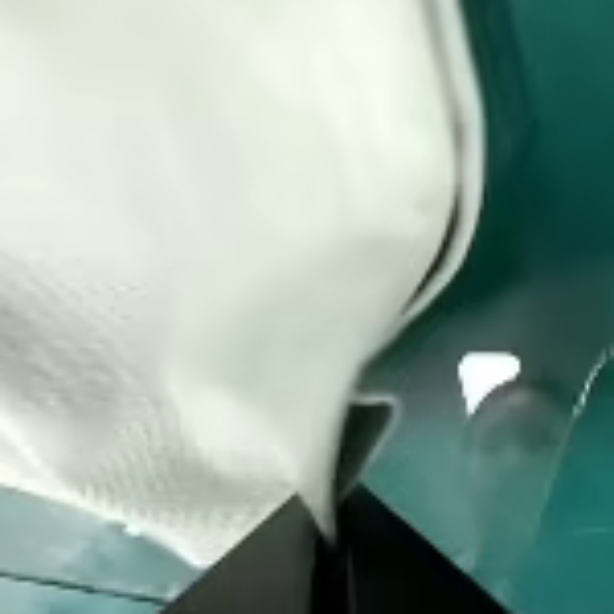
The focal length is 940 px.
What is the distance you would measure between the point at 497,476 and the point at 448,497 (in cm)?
1.6

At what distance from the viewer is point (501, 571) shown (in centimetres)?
26.3

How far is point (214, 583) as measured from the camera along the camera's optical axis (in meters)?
0.12

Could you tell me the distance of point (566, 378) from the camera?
208 mm

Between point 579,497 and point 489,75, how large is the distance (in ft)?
0.38

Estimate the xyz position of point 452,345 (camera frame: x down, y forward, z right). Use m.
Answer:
(0.009, 0.210, 0.032)

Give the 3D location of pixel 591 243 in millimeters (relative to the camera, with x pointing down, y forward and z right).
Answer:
(-12, 184, 55)

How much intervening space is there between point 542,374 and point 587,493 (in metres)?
0.04

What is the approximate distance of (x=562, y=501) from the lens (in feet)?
0.77

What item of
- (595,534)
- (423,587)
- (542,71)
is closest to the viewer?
(423,587)

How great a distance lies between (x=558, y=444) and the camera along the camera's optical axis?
0.22m

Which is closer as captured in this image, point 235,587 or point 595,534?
point 235,587

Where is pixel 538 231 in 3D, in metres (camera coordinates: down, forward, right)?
(-0.015, 0.186, 0.045)

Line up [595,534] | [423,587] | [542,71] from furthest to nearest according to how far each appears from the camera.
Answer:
1. [595,534]
2. [542,71]
3. [423,587]

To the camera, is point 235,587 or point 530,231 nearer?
point 235,587

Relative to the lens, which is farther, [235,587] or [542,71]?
[542,71]

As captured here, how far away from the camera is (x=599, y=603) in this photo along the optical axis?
0.850 feet

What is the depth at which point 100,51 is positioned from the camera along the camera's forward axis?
0.617ft

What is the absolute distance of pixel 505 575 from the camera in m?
0.26

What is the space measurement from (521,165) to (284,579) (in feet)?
0.31

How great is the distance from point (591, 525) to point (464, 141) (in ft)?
0.38

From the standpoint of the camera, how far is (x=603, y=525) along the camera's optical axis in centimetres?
23.7
